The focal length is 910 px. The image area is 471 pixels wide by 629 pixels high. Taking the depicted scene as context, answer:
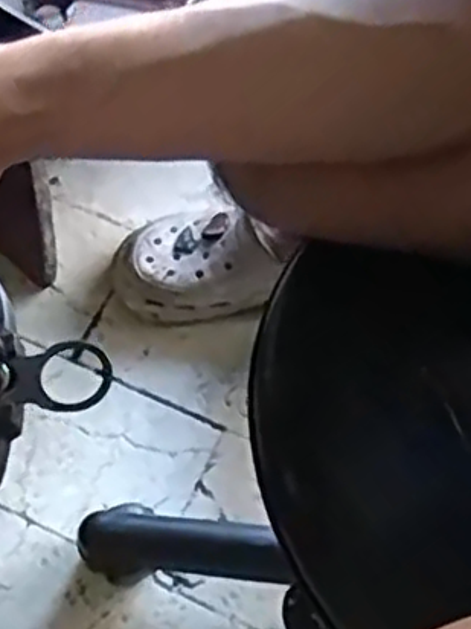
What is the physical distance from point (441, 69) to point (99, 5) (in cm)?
42.7

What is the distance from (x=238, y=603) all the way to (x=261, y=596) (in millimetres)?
20

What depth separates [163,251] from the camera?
0.824 m

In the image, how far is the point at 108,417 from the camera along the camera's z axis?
2.601ft

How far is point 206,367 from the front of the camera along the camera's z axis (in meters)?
0.827

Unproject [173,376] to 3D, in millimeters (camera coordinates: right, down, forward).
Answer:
(-57, 56, 817)

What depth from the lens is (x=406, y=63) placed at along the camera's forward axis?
1.123ft

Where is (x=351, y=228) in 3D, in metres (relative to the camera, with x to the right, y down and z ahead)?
(0.052, -0.039, 0.422)

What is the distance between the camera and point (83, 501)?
0.751m

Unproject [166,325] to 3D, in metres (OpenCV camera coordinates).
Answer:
(-0.064, 0.011, 0.832)

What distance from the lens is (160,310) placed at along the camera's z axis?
82.2 cm

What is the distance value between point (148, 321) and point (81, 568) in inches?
9.13

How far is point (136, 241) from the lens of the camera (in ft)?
2.695

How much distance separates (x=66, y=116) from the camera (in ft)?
1.112

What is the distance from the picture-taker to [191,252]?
2.699ft
